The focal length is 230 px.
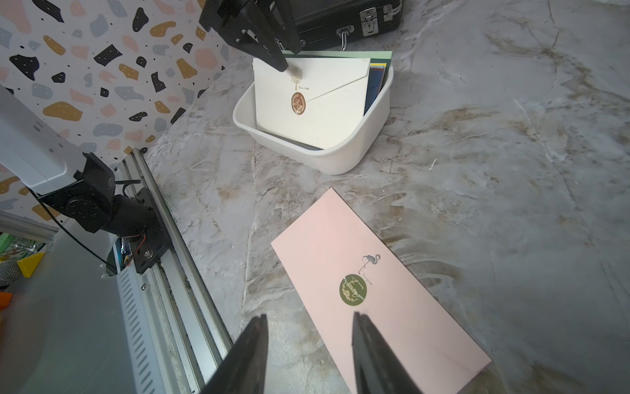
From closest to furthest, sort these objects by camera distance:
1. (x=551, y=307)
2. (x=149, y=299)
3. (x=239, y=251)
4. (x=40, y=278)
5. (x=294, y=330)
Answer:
(x=551, y=307) → (x=294, y=330) → (x=239, y=251) → (x=149, y=299) → (x=40, y=278)

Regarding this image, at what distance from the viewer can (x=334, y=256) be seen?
269 millimetres

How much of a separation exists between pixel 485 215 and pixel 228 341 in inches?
12.34

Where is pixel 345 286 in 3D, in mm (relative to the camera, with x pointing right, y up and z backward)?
(33, -91, -249)

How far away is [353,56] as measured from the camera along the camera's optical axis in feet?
1.017

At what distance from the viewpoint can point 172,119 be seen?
0.667 m

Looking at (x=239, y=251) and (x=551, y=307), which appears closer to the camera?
(x=551, y=307)

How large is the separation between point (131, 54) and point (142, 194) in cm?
33.8

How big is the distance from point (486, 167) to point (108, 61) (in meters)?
0.784

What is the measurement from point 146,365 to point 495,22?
2.175 ft

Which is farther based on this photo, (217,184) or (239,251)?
(217,184)

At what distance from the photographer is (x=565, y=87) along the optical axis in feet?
0.840

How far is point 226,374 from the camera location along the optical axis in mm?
63

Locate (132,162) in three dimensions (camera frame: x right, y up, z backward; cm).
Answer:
(-49.7, 8.7, -60.7)

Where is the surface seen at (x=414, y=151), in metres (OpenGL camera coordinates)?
(0.126, 0.053, -0.293)

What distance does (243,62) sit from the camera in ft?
2.026

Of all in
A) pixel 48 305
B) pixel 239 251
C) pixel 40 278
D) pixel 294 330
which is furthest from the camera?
pixel 40 278

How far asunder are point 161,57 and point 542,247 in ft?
2.667

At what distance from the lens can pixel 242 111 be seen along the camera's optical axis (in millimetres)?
389

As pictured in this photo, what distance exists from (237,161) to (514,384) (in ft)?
1.427

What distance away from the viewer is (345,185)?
1.019ft

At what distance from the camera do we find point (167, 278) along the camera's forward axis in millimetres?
369

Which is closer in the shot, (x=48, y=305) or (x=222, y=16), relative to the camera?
(x=222, y=16)
